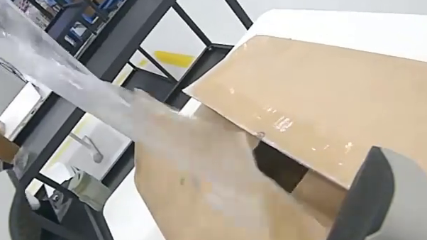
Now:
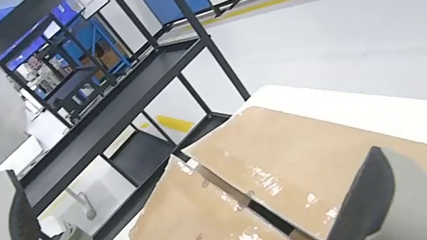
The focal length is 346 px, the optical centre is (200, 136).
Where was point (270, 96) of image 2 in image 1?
[276, 22]
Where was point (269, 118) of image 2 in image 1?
[276, 47]
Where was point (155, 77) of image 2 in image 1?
[149, 9]
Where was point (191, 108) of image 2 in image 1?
[189, 40]
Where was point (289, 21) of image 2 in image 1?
out of view
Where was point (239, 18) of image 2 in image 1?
out of view
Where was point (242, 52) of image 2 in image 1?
out of view
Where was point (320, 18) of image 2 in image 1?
out of view
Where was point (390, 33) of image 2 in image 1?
out of view
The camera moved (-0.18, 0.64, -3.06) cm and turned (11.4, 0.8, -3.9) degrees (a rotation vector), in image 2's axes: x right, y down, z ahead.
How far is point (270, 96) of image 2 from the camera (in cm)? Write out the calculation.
Match in image 1: (276, 22)
Lens distortion: small
Corrected for the turn = (276, 22) rotated by (-11.4, -0.8, 3.9) degrees = (273, 100)
Shift in y = 100 - 96 = 4 px, too small to triangulate
Estimated depth ≈ 77.3 cm
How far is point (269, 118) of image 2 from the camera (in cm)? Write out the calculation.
Match in image 1: (276, 47)
Lens distortion: small
Corrected for the turn = (276, 47) rotated by (-11.4, -0.8, 3.9) degrees = (272, 123)
Shift in y = 123 - 118 = 5 px, too small to triangulate
Estimated depth ≈ 41.8 cm
